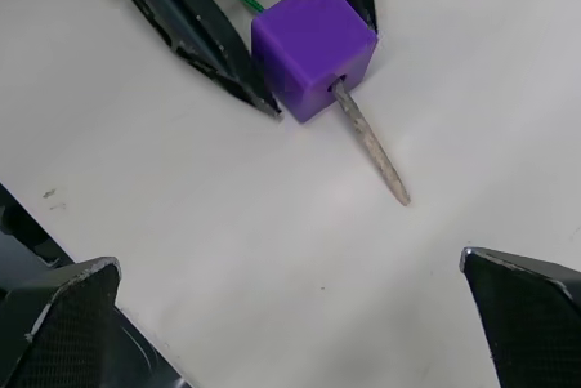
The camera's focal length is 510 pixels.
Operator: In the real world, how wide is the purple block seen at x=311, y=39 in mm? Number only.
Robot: 35
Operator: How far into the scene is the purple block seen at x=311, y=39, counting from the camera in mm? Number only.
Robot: 158
